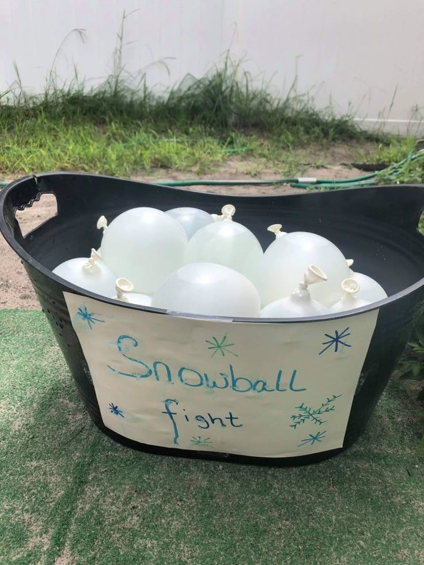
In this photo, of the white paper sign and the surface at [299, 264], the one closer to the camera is the white paper sign.
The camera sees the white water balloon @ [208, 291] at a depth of 96.3 cm.
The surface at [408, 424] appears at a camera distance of 118.7 cm.
